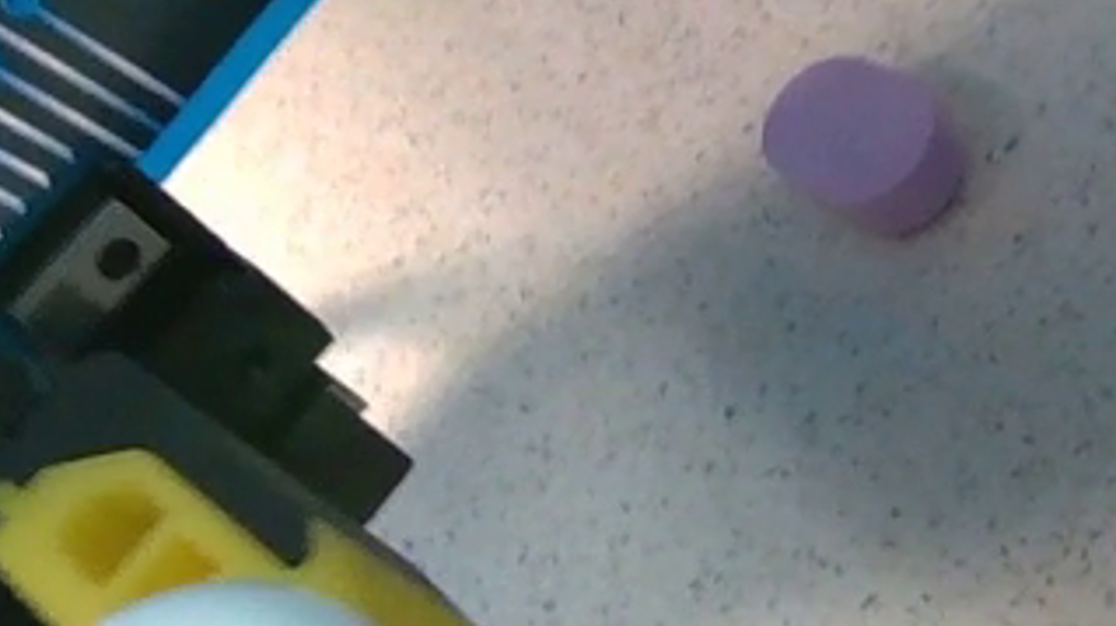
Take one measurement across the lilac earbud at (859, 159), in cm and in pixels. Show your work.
True size ≈ 4.3 cm
Endpoints: (827, 211), (912, 75)
Apparent size = √((912 − 827)² + (211 − 75)²) = 160 px
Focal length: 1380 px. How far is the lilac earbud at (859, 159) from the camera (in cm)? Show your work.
Distance from the camera = focal length × true size ÷ apparent size = 1380 × 4.3 ÷ 160 = 37.1 cm
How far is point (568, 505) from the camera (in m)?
0.397
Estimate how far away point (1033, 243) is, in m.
0.345
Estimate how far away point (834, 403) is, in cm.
35.7
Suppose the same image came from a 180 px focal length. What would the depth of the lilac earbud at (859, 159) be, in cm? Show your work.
Distance from the camera = focal length × true size ÷ apparent size = 180 × 4.3 ÷ 160 = 4.8 cm
